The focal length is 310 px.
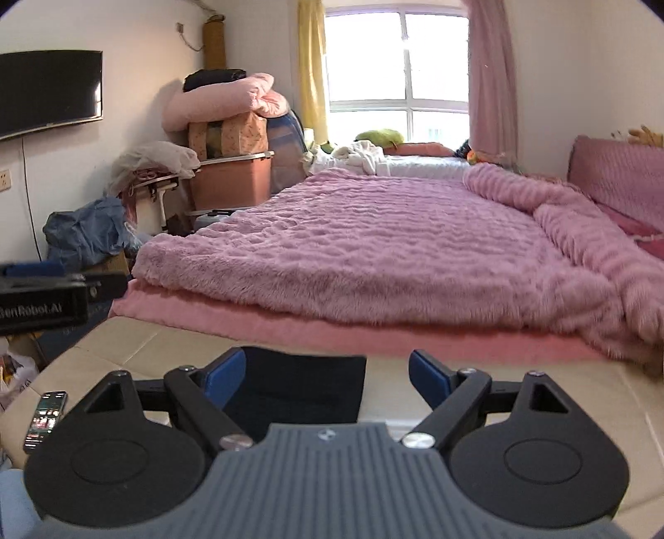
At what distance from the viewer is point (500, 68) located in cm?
152.6

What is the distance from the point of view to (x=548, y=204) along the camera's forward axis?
1068 mm

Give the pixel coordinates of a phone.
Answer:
[46,415]

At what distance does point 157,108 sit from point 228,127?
21.52 inches

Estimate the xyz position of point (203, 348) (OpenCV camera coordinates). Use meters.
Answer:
(-0.248, 0.137, 0.562)

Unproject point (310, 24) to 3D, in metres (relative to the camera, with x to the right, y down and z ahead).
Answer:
(-0.147, -1.953, 1.783)

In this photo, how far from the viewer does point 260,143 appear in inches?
74.96

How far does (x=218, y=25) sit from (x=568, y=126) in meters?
2.86

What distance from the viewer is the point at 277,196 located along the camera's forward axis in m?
1.64

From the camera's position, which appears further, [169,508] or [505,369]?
[505,369]

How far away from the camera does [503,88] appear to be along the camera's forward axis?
159.4 cm

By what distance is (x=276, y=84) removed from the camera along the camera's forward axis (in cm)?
207.9

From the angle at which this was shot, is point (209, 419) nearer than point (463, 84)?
Yes

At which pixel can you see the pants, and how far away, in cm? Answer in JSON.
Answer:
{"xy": [299, 388], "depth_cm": 44.0}

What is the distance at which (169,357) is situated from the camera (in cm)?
53.9

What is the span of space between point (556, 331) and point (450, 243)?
389mm

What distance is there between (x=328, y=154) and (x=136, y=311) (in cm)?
204.8

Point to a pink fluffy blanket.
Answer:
[374, 232]

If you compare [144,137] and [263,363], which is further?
[144,137]

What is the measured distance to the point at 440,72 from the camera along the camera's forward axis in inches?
78.48
